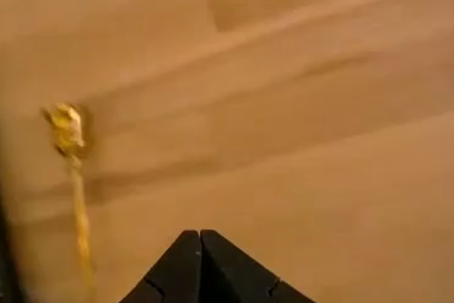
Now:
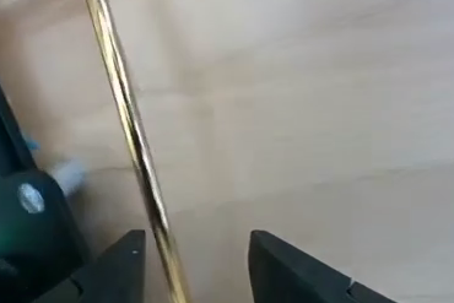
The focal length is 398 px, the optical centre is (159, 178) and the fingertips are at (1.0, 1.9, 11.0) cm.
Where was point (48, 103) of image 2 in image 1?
[44, 272]
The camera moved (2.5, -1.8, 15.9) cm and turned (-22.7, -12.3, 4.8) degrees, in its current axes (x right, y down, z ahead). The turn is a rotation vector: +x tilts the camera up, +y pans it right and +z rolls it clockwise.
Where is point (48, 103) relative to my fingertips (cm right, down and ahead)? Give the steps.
In image 1: (44, 272)
Lens distortion: small
Without the rotation = (44, 272) rotated by (22.7, 12.3, -4.8) degrees = (136, 116)
Parallax in x = 136 − 48 = 88 px
Pixels from centre = 136 − 159 = -23 px
Depth = (focal length × move right − pixels from centre × move ahead) / parallax = (398 × 2.5 − (-23) × 15.9) / 88 = (995 − (-365.7)) / 88 = 1360.7 / 88 = 15.5 cm
Right of the camera = (x − centre x) × depth / focal length = (48 − 159) × 15.5 / 398 = -4.3 cm
Down from the camera = (y − centre y) × depth / focal length = (103 − 178) × 15.5 / 398 = -2.9 cm
Offset = (right, down, depth) − fingertips = (-4.3, -2.9, 15.5) − (1.0, 1.9, 11.0) = (-5.3, -4.8, 4.5) cm
Between the fingers? no
